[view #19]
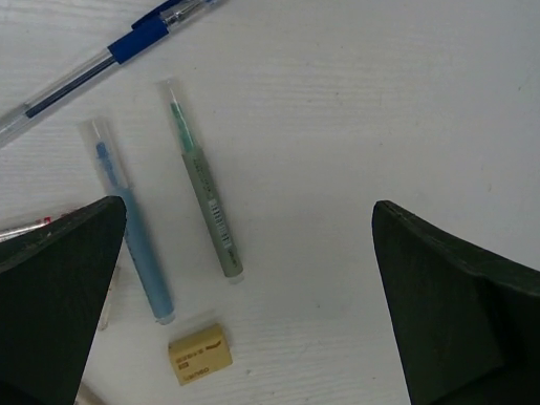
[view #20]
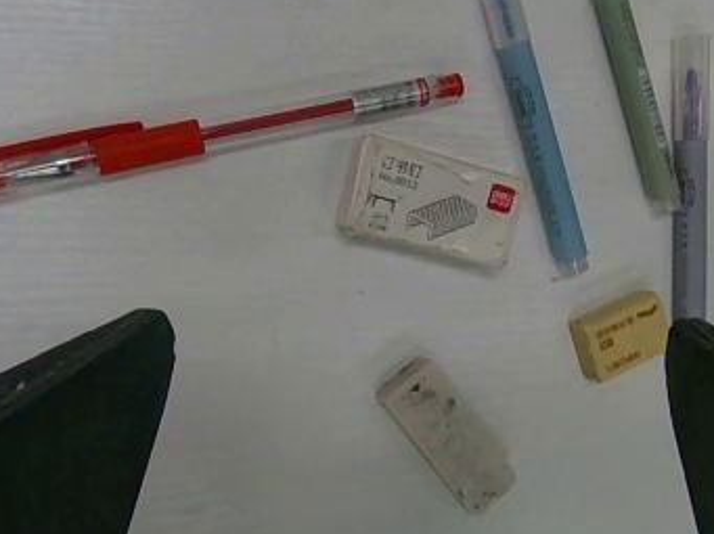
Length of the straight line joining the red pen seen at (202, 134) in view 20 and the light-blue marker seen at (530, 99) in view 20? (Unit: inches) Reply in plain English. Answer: My estimate is 4.2 in.
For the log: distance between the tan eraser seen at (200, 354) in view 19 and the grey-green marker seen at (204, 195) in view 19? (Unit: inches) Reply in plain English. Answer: 3.6 in or so.
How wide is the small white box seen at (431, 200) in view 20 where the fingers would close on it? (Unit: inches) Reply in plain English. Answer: Around 1.2 in across.
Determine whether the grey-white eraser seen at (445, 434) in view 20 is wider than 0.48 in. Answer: yes
